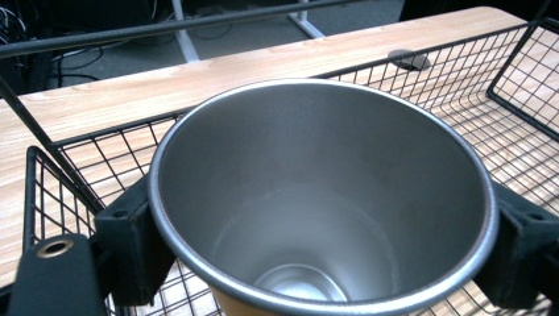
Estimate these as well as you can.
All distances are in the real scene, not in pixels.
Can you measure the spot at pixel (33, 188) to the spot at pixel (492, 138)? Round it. 0.32 m
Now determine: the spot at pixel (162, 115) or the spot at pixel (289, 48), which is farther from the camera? The spot at pixel (289, 48)
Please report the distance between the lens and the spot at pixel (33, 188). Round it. 0.11 m
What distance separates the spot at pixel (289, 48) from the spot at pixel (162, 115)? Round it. 0.24 m
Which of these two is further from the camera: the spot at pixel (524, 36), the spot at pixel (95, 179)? The spot at pixel (524, 36)
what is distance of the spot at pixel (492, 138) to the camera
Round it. 0.25 m
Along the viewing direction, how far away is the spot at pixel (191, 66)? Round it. 0.31 m
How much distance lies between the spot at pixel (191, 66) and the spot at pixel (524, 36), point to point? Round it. 0.32 m
